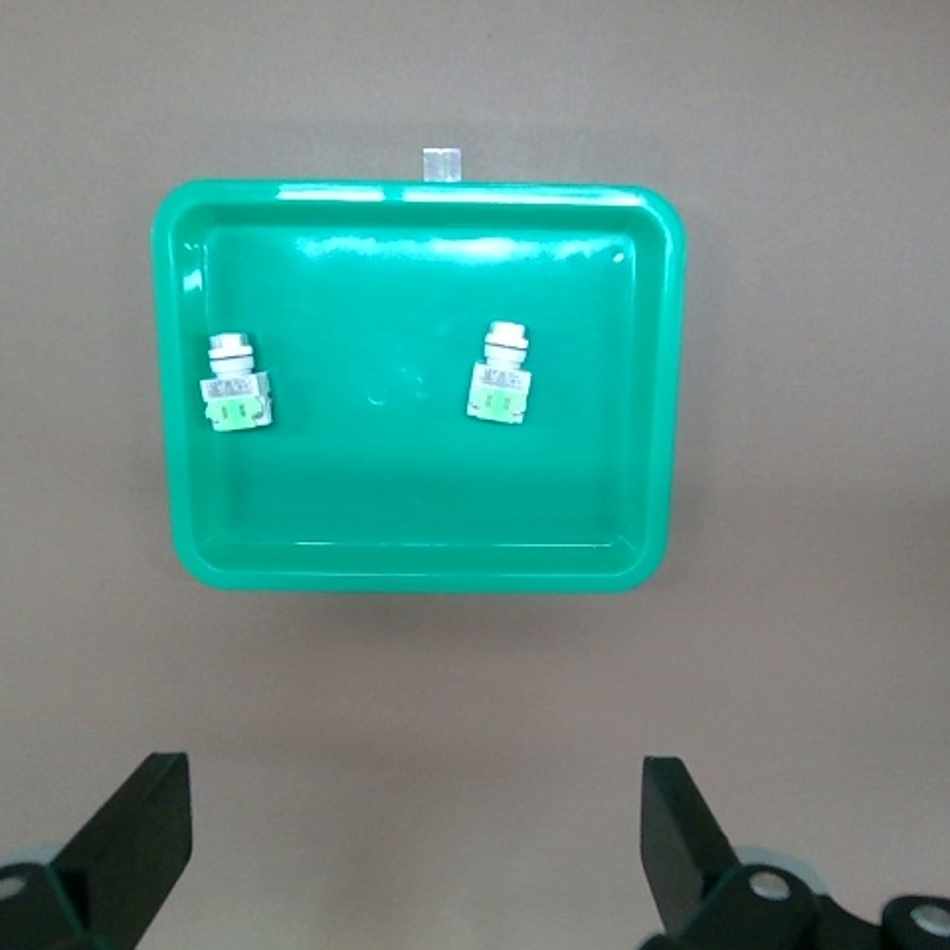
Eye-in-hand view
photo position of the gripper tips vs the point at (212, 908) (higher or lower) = higher
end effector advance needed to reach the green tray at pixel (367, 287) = 35.8 centimetres
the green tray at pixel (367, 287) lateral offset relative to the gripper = 5.7 centimetres to the left
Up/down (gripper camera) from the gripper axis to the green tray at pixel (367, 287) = up
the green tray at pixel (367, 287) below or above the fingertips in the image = above
